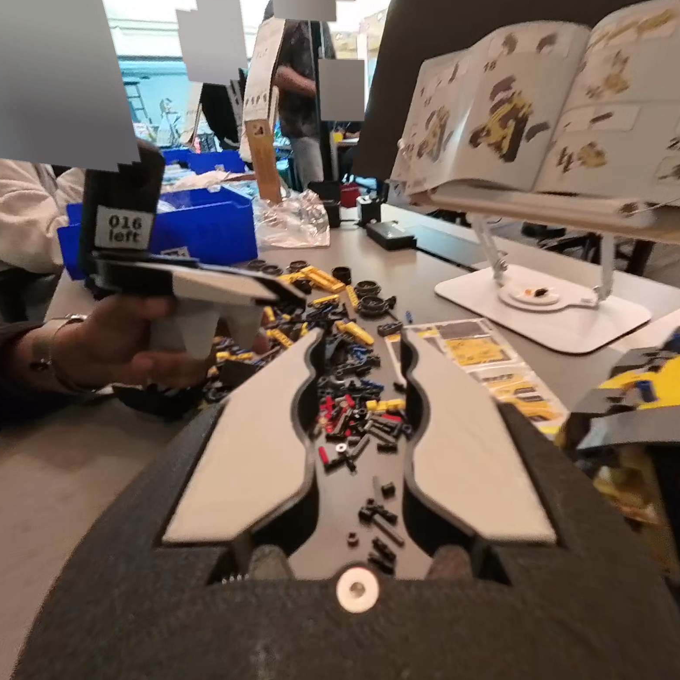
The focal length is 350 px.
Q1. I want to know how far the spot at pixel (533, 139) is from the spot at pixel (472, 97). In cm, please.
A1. About 7.4 centimeters.

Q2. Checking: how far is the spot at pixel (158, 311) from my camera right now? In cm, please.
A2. Around 23.8 centimeters.

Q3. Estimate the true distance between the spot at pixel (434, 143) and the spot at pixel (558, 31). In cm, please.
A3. Close to 13.1 centimeters.

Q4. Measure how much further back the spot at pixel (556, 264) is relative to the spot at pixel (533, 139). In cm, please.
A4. That's about 23.5 centimeters.

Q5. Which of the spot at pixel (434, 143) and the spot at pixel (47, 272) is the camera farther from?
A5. The spot at pixel (47, 272) is more distant.

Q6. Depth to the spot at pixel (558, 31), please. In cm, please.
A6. About 30.4 centimeters.

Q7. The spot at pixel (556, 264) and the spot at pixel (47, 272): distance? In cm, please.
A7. It comes to 104.5 centimeters.

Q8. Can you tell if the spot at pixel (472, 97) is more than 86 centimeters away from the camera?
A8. no

